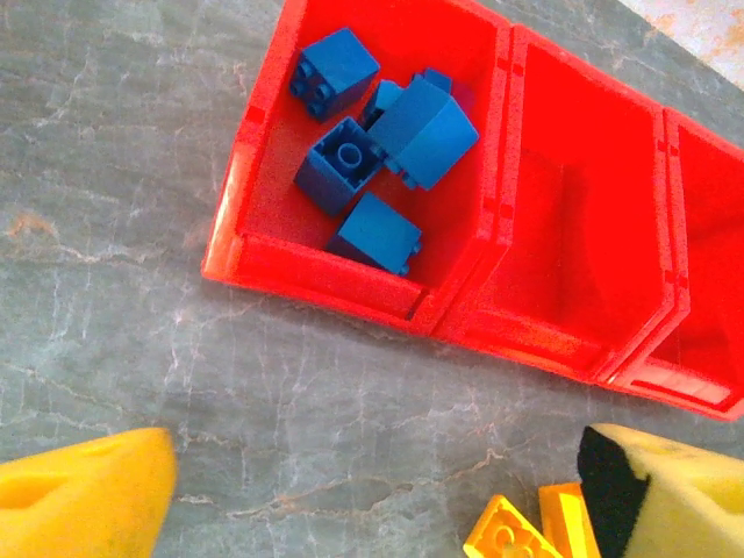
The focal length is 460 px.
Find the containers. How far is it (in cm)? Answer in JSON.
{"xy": [350, 285], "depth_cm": 22.4}
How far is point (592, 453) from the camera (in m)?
0.09
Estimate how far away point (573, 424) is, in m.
0.30
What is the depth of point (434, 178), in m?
0.23
